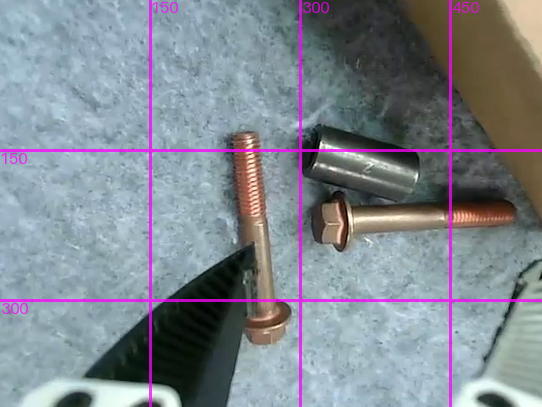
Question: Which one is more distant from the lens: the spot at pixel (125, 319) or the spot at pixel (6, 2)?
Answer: spot at pixel (125, 319)

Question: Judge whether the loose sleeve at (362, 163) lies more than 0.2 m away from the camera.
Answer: no

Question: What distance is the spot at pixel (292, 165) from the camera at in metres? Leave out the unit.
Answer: 0.150

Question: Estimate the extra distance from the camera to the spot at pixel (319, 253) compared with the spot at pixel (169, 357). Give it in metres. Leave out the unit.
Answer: 0.075

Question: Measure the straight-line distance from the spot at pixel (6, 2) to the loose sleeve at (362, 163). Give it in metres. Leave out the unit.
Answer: 0.113

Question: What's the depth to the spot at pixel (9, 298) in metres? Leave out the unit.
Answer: 0.154

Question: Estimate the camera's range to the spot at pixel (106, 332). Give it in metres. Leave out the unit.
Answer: 0.164

